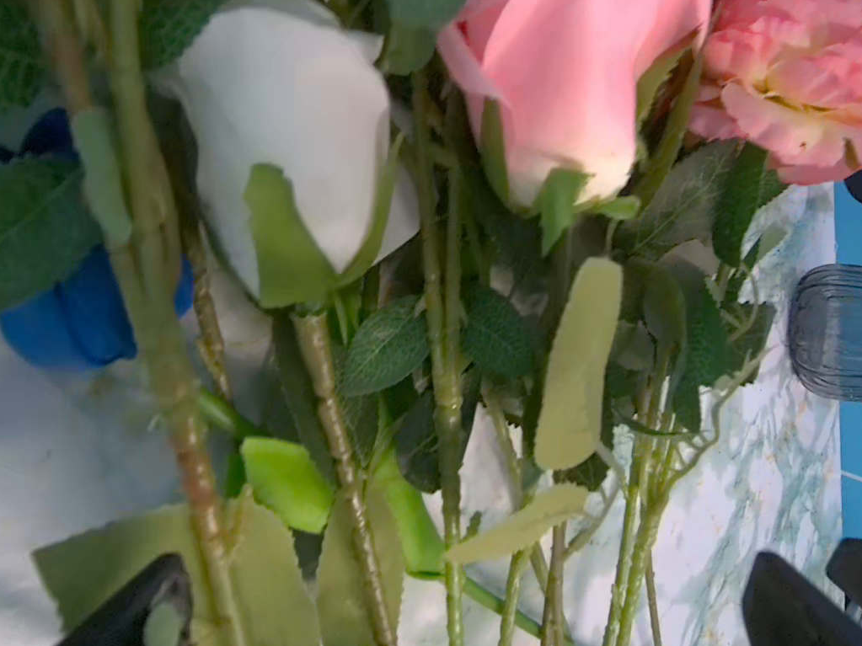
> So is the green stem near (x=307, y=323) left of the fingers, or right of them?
Left
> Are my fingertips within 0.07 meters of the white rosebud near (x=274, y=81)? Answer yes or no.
No
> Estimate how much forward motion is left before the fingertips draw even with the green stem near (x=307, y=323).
Approximately 50 millimeters
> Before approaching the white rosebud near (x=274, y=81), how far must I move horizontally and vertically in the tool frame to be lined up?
33 millimeters left, then 69 millimeters up
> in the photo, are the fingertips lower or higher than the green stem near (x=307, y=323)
Lower
